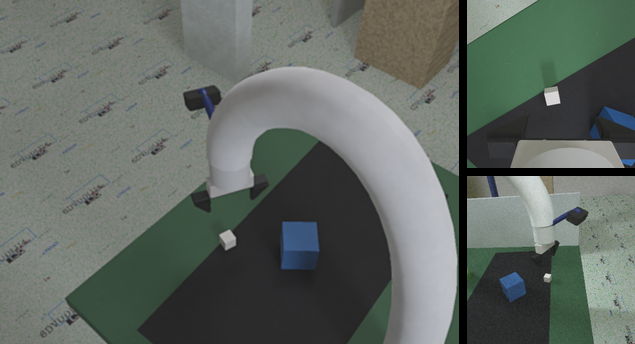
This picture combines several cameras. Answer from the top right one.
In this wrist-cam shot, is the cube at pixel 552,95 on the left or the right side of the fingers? left
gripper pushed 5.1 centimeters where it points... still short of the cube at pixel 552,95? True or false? true
